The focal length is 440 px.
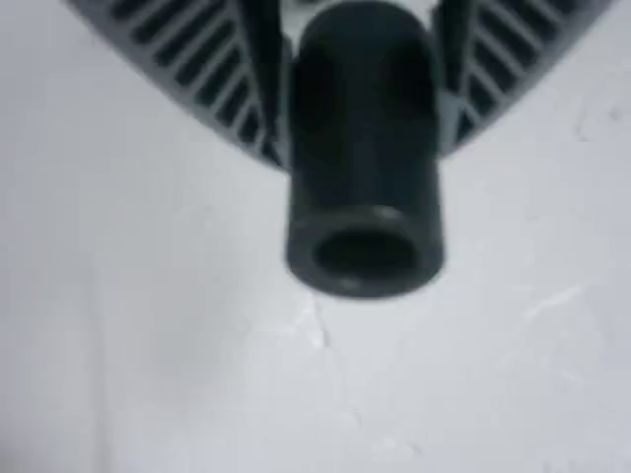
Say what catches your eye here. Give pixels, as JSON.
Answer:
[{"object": "black sleeve", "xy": [365, 149]}]

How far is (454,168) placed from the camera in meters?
0.178

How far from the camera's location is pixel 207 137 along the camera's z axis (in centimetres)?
16.7

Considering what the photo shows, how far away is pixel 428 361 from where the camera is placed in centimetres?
21.2

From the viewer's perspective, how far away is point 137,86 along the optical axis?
0.516 ft

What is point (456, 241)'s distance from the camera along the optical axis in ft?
0.623
